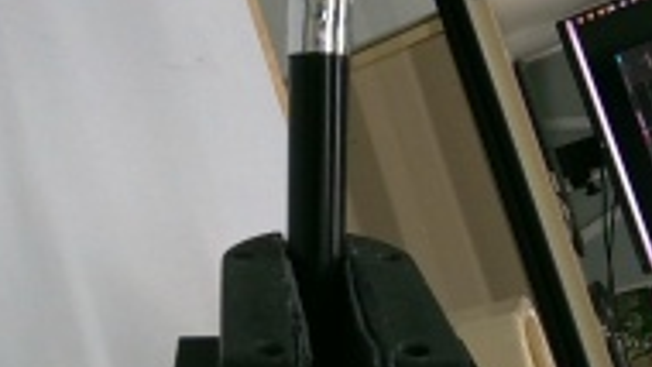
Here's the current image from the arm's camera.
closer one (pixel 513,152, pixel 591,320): pixel 513,152
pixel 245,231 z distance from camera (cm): 33.6
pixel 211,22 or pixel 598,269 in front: pixel 211,22
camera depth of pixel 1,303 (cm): 17.5
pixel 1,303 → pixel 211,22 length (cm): 24.2
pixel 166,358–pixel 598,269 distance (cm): 177.9
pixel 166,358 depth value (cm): 23.6
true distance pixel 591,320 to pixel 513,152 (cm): 41.4
